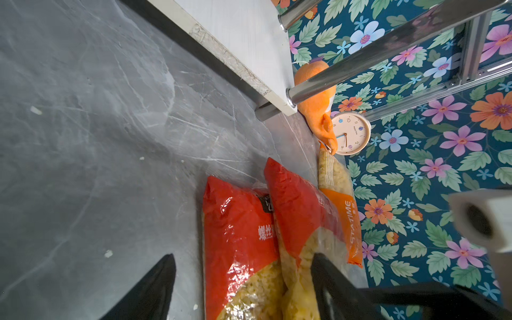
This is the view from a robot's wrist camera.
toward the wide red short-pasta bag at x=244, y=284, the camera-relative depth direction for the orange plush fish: closer
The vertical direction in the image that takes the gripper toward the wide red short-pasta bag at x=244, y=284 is down.
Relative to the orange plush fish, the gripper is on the left.
